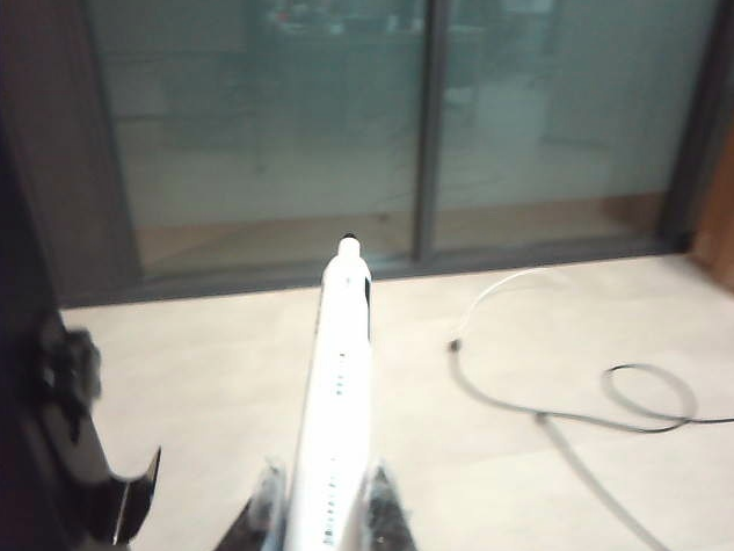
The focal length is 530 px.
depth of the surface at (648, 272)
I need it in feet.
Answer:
7.2 ft
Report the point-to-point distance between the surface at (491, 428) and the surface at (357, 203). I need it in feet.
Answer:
2.9 ft
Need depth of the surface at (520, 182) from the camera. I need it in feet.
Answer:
6.5 ft
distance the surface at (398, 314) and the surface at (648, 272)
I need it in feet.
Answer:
3.8 ft
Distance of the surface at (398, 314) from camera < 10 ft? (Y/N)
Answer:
Y
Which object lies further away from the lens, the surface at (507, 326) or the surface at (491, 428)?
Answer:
the surface at (507, 326)
